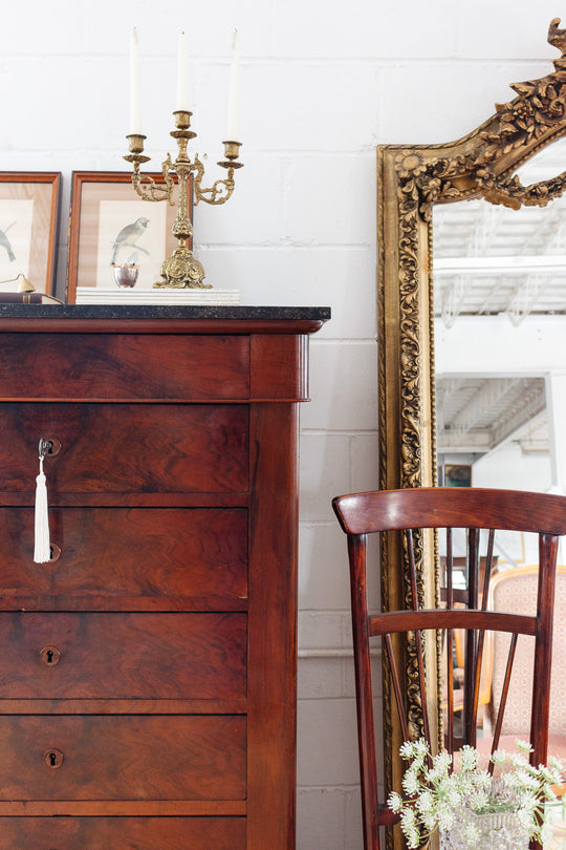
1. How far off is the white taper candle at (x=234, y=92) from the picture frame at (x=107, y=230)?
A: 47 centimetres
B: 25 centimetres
A: 47 centimetres
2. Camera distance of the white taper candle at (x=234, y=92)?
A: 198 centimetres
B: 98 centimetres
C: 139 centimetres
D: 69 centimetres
A: 198 centimetres
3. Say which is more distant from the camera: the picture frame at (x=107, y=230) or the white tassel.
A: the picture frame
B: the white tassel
A: the picture frame
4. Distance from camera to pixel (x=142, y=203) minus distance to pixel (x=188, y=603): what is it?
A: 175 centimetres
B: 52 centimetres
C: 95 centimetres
B: 52 centimetres
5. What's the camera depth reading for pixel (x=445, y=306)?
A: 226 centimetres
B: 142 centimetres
A: 226 centimetres
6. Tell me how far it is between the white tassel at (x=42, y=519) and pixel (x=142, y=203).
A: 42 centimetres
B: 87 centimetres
B: 87 centimetres
